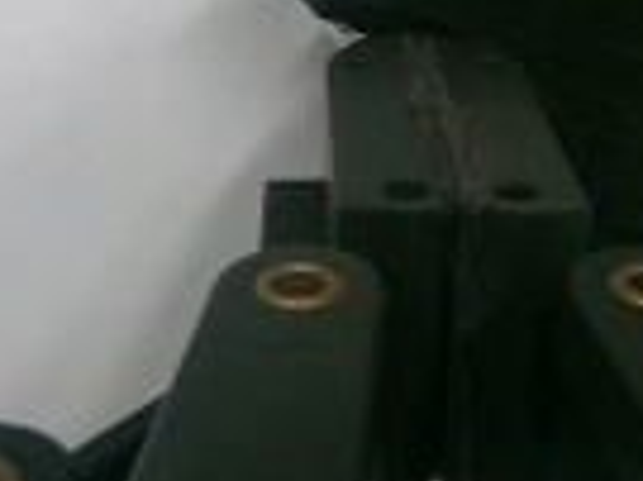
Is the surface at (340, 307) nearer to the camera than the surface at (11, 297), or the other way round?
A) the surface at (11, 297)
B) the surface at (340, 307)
B
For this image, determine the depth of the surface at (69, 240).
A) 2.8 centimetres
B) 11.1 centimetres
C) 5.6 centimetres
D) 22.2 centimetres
B
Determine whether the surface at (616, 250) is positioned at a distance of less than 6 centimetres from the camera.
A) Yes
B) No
B
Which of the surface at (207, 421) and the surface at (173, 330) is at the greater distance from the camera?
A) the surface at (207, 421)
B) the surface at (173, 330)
B
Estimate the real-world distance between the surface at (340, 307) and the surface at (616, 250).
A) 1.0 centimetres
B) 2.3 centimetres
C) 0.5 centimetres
B
